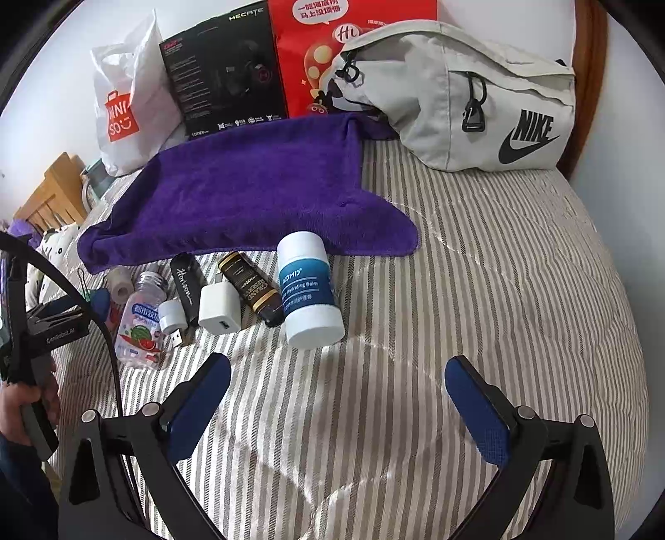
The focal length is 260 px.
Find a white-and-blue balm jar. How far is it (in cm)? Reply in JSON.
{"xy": [310, 291], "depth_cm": 15.0}
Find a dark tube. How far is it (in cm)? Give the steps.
Position in the image: (254, 289)
Edges: (242, 299), (266, 277)
Size in the image = sqrt((266 - 242)**2 + (299 - 277)**2) = 33 px
Physical size ~ 2.5 cm
Depth = focal length * physical size / size in the image = 260 * 2.5 / 33 = 19.7 cm
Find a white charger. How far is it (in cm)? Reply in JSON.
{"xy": [219, 308], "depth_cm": 15.8}
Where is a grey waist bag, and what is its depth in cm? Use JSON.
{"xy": [466, 100], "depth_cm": 18.3}
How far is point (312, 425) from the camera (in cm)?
13.7
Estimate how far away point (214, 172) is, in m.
0.296
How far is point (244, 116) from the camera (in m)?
0.354
